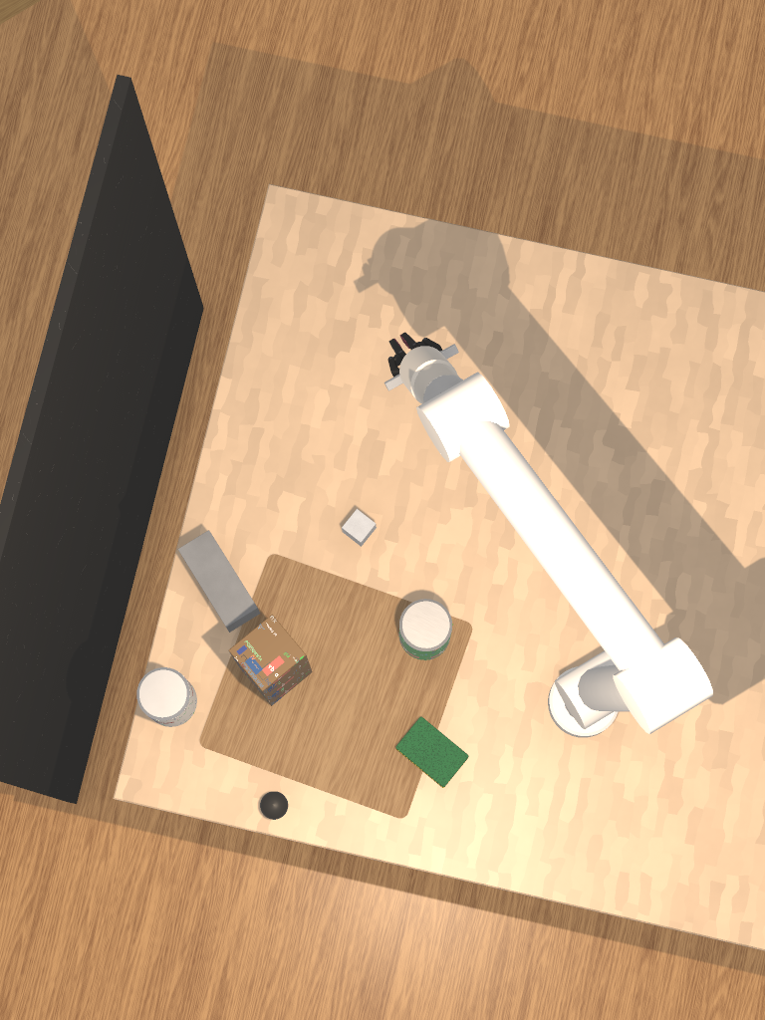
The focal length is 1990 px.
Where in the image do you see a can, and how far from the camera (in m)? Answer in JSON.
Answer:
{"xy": [166, 696], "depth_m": 2.754}

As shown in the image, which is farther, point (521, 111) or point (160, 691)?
point (521, 111)

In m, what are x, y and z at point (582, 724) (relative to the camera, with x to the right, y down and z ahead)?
(0.267, 0.287, 2.659)

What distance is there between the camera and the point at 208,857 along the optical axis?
361.7 centimetres

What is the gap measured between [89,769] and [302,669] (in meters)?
1.01

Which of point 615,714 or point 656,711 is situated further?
point 615,714

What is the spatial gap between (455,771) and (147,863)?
3.277 ft

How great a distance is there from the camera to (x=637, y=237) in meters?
3.84

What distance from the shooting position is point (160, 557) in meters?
3.72

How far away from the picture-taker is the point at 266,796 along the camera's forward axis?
2804mm

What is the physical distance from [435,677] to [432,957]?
0.91 m

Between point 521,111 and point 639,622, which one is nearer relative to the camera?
point 639,622

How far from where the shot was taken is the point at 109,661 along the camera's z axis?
3642 mm

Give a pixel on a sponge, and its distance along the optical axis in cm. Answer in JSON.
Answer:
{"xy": [431, 752], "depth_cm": 281.8}

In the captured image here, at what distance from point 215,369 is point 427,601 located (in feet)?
3.80

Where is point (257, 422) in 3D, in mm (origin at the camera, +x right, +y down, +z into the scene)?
(-185, -129, 2941)

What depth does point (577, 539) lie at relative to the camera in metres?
2.25

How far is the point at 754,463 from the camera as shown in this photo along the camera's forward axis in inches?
115.19

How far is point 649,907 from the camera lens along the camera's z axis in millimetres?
2803
